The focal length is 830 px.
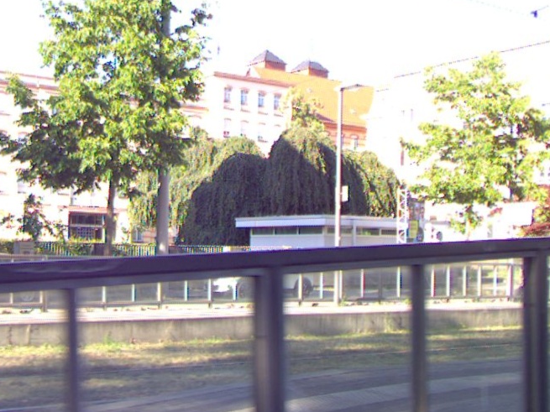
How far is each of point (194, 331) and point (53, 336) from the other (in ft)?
36.9

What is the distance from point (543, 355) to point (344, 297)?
51.6ft

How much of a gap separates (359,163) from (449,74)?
15942mm

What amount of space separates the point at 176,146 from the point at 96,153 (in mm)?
3716

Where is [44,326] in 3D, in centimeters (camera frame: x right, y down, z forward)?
(-54, 27, 188)

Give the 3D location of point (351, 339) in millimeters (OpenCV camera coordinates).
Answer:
(1063, 1920, 12808)

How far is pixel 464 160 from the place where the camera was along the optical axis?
38.3 m

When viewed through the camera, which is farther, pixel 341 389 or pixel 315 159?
pixel 315 159

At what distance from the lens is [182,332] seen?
1269 centimetres

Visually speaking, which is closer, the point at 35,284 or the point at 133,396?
the point at 35,284

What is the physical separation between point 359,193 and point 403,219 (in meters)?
4.75

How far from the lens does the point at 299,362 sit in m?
9.90

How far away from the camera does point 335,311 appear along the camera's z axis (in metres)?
15.1

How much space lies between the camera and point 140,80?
24374 millimetres

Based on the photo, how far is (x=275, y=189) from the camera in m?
48.3

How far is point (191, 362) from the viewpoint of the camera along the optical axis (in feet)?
31.5

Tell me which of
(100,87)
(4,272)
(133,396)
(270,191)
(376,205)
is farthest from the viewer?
(376,205)

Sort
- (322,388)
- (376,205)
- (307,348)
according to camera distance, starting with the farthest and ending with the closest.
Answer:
(376,205)
(307,348)
(322,388)

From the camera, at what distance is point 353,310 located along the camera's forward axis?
15.4m

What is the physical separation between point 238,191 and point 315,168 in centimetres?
454

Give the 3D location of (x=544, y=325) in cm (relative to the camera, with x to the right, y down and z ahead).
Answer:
(89, 40, 309)

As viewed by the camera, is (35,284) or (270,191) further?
(270,191)

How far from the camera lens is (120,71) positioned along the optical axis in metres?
23.8
